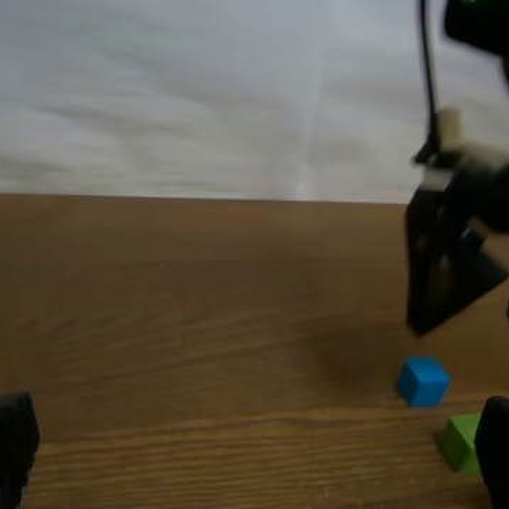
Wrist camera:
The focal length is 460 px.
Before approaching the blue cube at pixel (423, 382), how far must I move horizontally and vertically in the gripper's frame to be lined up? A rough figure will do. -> Right by 116 millimetres, then down by 165 millimetres
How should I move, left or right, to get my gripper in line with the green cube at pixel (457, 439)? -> Right
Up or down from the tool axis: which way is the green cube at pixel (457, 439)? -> Down
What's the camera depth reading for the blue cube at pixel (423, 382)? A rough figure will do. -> 344 millimetres
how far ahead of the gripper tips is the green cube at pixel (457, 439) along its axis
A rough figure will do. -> 157 millimetres
